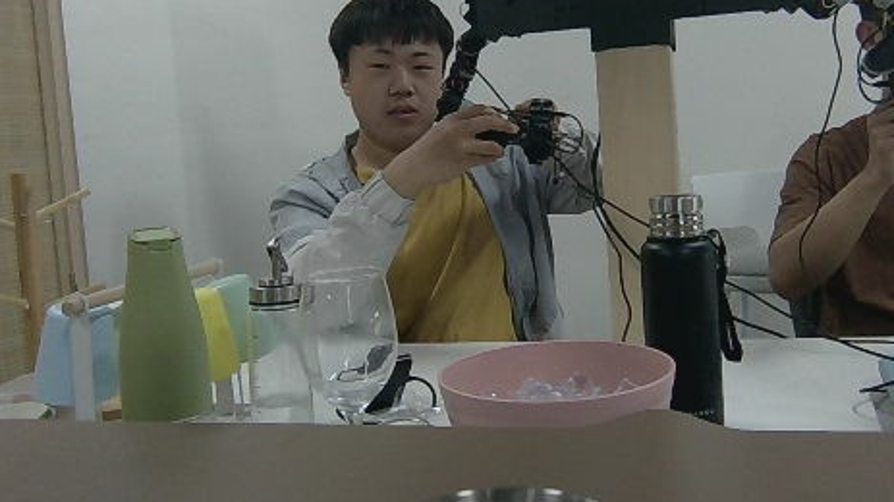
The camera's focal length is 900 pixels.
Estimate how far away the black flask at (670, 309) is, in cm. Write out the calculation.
Physical size ≈ 6.8 cm
Edges: (644, 311), (719, 308)
Size in pixels = √((719 - 644)² + (311 - 308)²) = 75 px
Depth = focal length · physical size / size in pixels = 900 · 6.8 / 75 = 81.6 cm
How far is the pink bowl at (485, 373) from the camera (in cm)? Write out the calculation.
Physical size ≈ 19.4 cm
Edges: (439, 383), (672, 383)
Size in pixels = 672 - 439 = 233 px
Depth = focal length · physical size / size in pixels = 900 · 19.4 / 233 = 74.9 cm
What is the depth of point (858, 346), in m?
1.11
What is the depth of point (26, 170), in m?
1.85
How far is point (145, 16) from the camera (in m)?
2.74
